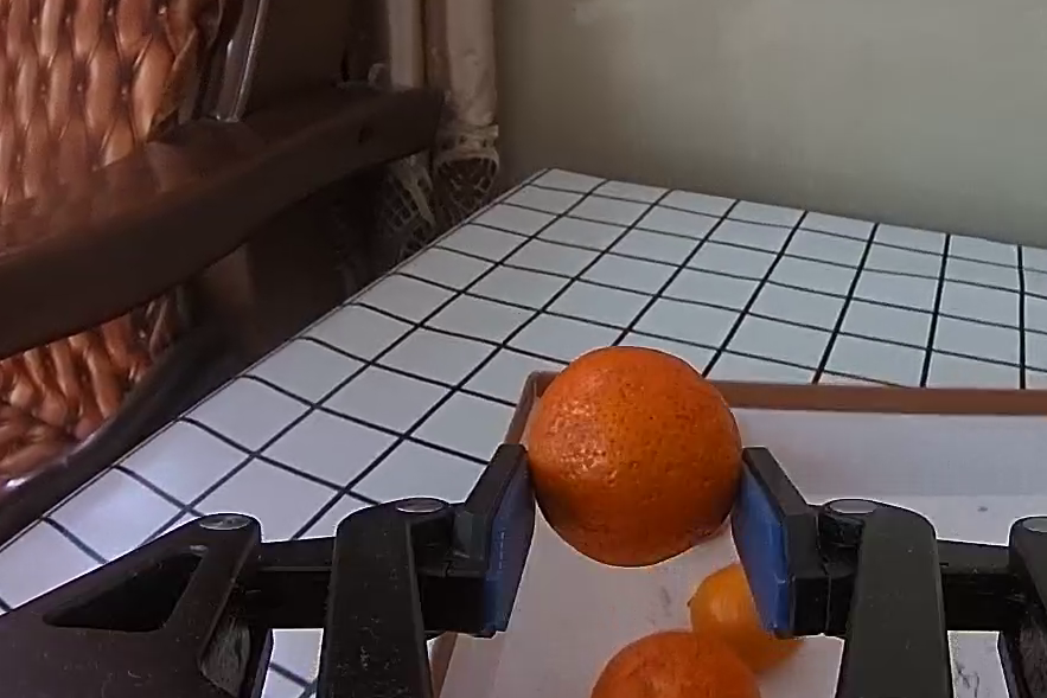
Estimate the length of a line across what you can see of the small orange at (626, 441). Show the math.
True size ~ 3.7 cm
Endpoints: (583, 355), (681, 551)
Size in pixels = sqrt((681 - 583)**2 + (551 - 355)**2) = 219 px
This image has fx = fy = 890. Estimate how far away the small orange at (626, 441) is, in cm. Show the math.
Distance from the camera = focal length * true size / size in pixels = 890 * 3.7 / 219 = 15.0 cm
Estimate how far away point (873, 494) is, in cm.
30.6
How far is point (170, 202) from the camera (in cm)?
40.2
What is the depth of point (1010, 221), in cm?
57.1
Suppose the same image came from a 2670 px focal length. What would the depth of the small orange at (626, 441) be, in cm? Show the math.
Distance from the camera = focal length * true size / size in pixels = 2670 * 3.7 / 219 = 45.1 cm
